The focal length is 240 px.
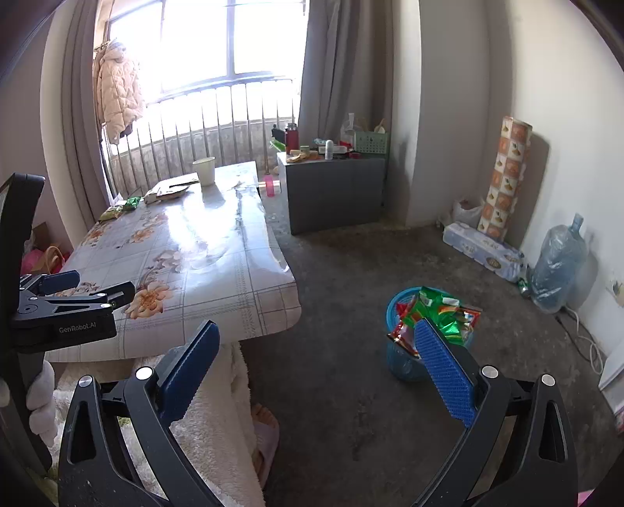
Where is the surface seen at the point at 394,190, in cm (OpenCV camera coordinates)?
(46.4, -38.7, 135.9)

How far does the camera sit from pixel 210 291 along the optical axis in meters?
0.30

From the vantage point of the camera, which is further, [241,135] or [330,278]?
[241,135]

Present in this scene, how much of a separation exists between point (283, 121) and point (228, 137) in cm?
51.9

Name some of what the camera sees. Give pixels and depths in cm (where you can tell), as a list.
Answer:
- water jug [558,269]
- tissue pack [484,252]: 104.2 cm
- grey cabinet [335,191]: 121.4 cm
- patterned roll [505,176]: 90.1 cm

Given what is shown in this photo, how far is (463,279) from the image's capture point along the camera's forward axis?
98.6cm

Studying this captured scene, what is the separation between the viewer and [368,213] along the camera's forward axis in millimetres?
1356

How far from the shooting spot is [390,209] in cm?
143.3

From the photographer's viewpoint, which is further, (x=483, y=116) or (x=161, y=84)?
(x=161, y=84)

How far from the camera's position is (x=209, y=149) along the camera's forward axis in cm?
183.5

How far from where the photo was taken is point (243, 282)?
0.31 meters

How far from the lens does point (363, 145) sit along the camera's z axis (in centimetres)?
117.6

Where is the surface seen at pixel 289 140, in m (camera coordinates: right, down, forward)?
(-0.160, -0.647, 1.242)

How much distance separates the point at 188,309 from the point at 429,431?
0.68m

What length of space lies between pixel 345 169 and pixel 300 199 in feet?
0.91

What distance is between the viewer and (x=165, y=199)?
2.120 ft

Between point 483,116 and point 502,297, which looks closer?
point 502,297

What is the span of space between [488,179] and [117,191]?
318.2cm
